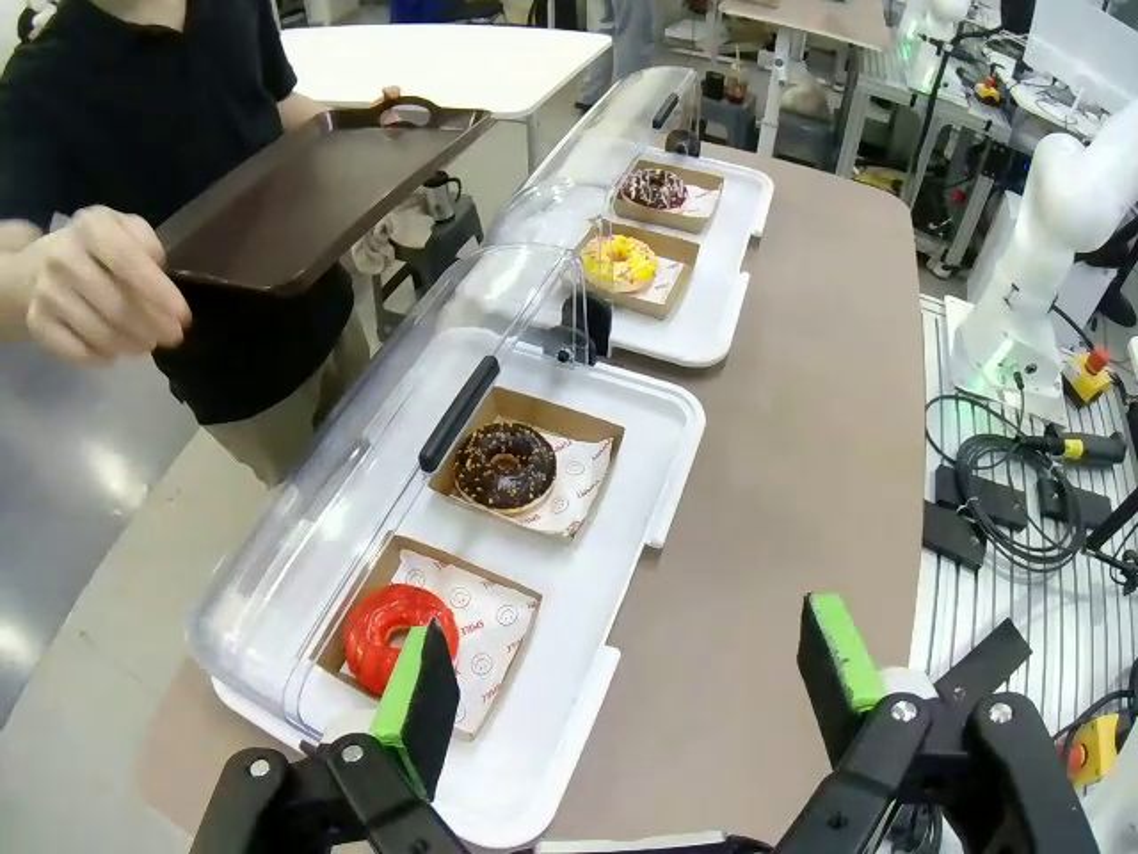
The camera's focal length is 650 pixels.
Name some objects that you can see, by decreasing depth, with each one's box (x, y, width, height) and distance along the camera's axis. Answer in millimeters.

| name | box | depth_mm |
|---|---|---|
| white round table | [283, 25, 329, 146] | 1252 |
| chocolate donut | [621, 169, 67, 41] | 843 |
| cardboard box | [613, 160, 111, 73] | 838 |
| red emergency stop button | [1086, 347, 24, 27] | 812 |
| cardboard box | [578, 222, 121, 98] | 793 |
| yellow donut | [581, 235, 77, 59] | 750 |
| white tray | [489, 148, 284, 220] | 717 |
| cardboard box | [429, 386, 195, 153] | 625 |
| clear plastic cover | [487, 68, 214, 181] | 609 |
| chocolate donut | [453, 422, 104, 92] | 576 |
| red emergency stop button | [1067, 744, 21, 32] | 490 |
| cardboard box | [315, 534, 227, 160] | 465 |
| red glazed donut | [345, 584, 114, 112] | 457 |
| white tray | [219, 329, 485, 520] | 431 |
| clear plastic cover | [188, 246, 401, 491] | 332 |

